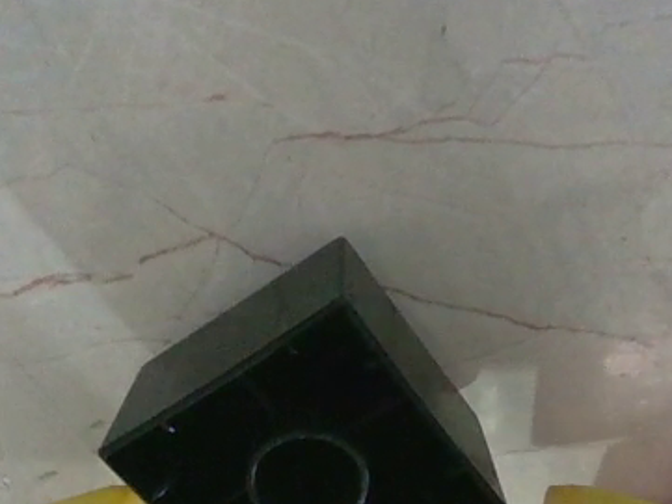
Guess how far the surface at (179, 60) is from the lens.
8.5 cm

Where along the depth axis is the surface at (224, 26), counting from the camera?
8.3 cm

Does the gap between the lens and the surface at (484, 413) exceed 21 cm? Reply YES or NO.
NO

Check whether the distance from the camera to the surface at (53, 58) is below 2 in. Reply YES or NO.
NO

